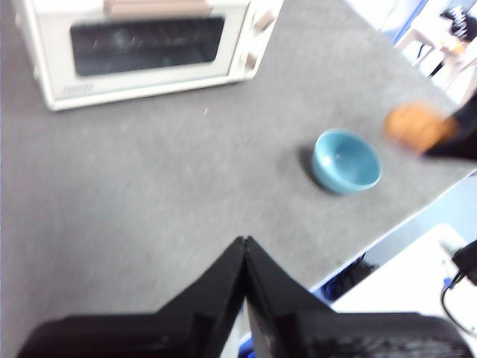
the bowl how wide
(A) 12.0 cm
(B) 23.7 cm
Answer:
A
